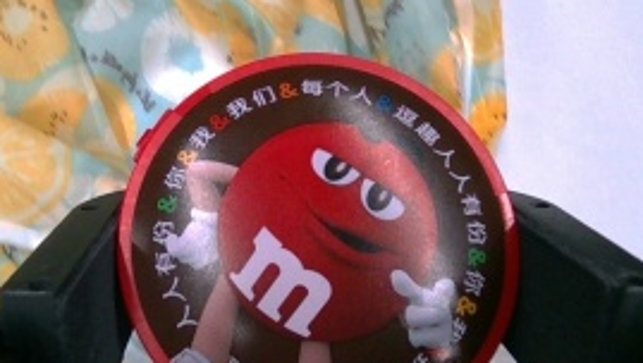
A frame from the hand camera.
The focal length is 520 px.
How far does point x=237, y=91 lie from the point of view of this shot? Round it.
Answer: 0.08 m
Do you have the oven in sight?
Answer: No
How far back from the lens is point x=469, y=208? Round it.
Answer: 0.09 m
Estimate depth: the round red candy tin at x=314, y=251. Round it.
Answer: 0.08 m
